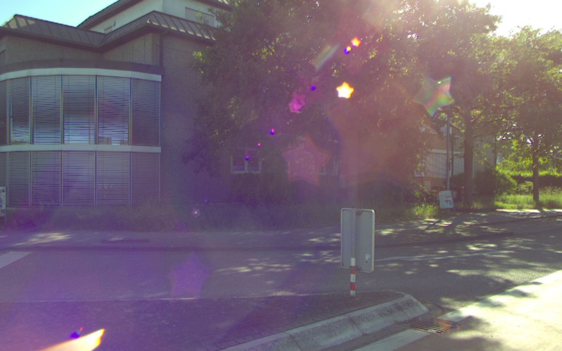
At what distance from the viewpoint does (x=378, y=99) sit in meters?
15.6

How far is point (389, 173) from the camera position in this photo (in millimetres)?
23730

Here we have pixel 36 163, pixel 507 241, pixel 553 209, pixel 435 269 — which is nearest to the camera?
pixel 435 269

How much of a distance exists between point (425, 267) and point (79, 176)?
15.7m

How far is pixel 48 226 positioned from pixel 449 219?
15.6 m

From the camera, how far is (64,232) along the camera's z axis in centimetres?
1245

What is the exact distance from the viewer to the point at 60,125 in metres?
19.9

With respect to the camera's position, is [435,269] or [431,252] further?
[431,252]

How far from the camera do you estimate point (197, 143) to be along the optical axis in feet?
67.0

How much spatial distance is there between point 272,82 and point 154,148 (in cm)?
817

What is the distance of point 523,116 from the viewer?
26691mm

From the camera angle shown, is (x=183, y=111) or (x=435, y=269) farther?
(x=183, y=111)

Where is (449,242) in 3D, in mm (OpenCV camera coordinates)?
(4644, 1812, 14176)

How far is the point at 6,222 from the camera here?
1366 cm

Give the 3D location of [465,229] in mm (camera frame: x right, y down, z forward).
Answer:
(5980, 1716, 16747)

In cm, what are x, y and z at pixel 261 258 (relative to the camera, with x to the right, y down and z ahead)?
(-44, 169, 1019)

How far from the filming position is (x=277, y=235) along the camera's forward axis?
13533 millimetres

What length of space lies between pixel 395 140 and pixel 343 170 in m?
4.68

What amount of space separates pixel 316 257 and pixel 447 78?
7778 millimetres

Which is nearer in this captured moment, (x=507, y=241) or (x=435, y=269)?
(x=435, y=269)

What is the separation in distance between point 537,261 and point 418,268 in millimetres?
2907

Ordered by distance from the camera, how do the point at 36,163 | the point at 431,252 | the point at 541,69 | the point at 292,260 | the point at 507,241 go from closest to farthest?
the point at 292,260 → the point at 431,252 → the point at 507,241 → the point at 36,163 → the point at 541,69

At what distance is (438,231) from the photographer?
1606 centimetres
